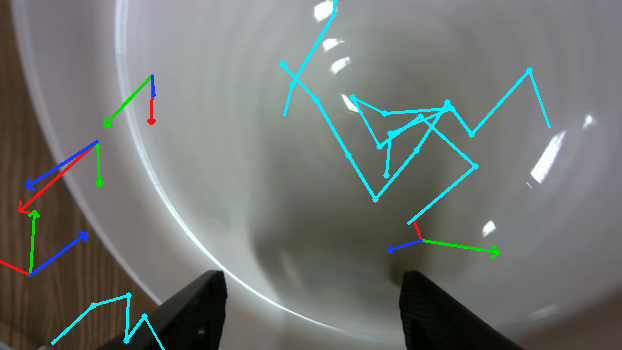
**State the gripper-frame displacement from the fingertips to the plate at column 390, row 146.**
Using the gripper's own axes, the move from the fingertips to the plate at column 390, row 146 is 0.024 m right, 0.041 m up and 0.014 m forward.

